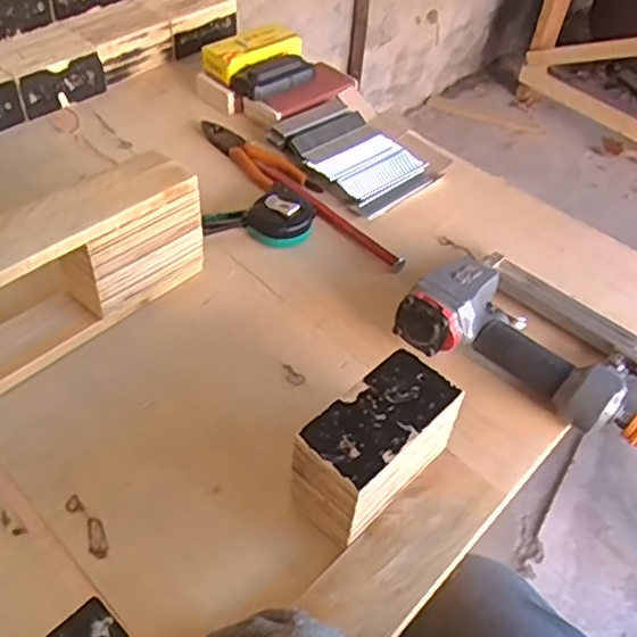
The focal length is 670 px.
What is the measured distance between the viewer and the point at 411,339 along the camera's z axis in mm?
611

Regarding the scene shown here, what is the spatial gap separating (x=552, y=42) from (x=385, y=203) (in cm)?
133.0

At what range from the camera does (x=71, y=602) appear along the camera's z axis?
1.489 feet

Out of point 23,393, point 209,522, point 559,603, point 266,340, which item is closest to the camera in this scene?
point 209,522

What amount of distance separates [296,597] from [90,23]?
2.589 feet

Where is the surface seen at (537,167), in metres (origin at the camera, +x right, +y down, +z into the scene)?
(0.567, -0.390, 1.743)

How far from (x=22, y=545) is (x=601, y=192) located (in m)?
1.600

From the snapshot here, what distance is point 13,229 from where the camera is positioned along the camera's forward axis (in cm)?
52.8

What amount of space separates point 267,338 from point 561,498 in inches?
31.26

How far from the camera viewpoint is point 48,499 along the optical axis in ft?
1.651

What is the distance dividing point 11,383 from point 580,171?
1.569 metres

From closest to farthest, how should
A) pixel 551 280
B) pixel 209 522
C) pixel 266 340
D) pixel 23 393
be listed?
1. pixel 209 522
2. pixel 23 393
3. pixel 266 340
4. pixel 551 280

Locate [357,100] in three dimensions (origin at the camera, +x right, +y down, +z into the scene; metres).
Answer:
(0.051, -0.281, 0.870)

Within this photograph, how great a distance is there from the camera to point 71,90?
850 millimetres

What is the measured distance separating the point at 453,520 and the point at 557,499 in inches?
30.90

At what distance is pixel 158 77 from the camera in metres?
0.928

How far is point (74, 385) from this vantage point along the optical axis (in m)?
0.573

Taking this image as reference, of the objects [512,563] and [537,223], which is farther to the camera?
[512,563]

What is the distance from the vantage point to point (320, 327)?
2.099 ft

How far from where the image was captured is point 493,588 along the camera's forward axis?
55.8 centimetres

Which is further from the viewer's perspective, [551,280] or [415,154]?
[415,154]

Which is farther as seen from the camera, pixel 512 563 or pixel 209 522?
pixel 512 563

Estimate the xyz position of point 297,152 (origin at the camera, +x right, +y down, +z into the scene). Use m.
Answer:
(-0.025, -0.195, 0.794)
